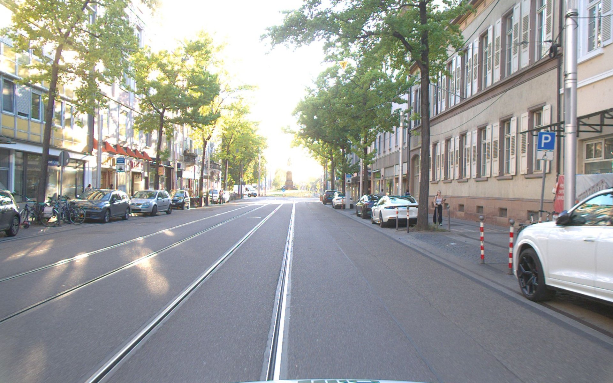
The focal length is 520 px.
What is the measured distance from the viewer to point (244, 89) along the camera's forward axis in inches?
2126

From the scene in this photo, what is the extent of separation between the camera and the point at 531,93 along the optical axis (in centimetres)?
2045

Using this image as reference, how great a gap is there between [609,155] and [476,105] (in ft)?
37.5

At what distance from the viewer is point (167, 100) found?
34.0m

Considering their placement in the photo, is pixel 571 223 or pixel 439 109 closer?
pixel 571 223

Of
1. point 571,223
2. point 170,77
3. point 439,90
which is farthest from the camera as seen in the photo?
point 170,77

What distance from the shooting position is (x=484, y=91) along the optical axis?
2524 centimetres

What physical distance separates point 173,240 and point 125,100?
29443 mm

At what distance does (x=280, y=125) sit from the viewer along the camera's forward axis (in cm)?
7006

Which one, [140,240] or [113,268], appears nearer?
[113,268]

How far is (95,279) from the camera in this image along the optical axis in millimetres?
8614

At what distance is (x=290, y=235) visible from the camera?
1775cm

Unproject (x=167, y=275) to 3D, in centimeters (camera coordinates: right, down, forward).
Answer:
(-250, 145, 897)

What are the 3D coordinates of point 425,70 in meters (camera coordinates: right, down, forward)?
(4.54, -4.50, 20.58)

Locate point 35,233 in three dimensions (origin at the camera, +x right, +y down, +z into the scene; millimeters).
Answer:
(-9555, 1491, 17855)

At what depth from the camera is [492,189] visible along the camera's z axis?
24.3 meters

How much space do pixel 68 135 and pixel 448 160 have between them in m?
23.2

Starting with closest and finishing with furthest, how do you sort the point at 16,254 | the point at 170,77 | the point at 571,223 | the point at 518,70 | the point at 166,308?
the point at 166,308 → the point at 571,223 → the point at 16,254 → the point at 518,70 → the point at 170,77

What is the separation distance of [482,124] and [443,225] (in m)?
5.75

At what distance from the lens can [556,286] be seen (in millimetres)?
7442

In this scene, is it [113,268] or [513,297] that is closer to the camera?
[513,297]

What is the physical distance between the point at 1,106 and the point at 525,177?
23.5 metres

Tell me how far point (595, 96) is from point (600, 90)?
303mm
